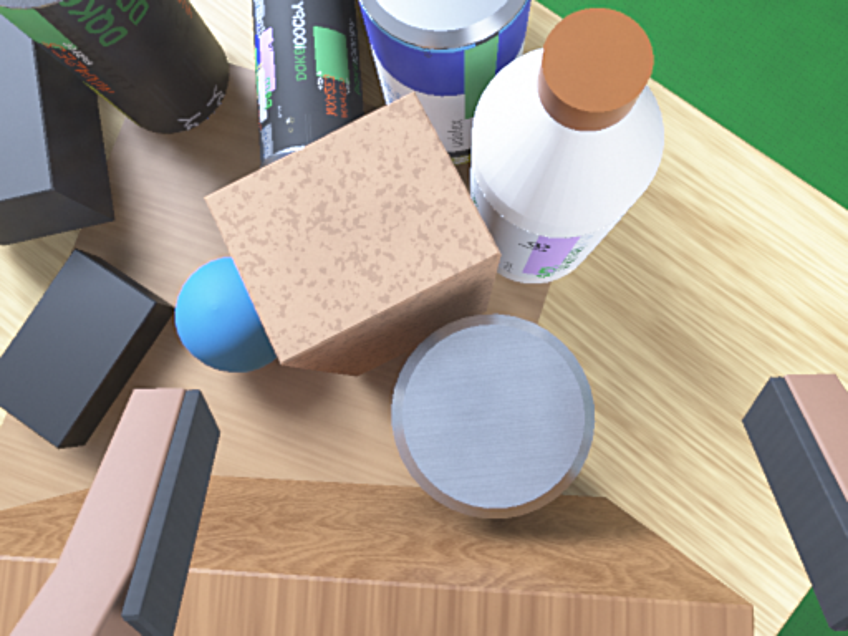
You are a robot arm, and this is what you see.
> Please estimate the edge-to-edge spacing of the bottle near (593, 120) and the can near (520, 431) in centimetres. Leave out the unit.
3
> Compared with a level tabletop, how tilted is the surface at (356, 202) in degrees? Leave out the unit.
0
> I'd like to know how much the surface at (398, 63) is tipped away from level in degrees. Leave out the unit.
90
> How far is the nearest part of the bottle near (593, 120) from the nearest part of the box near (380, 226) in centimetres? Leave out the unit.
1
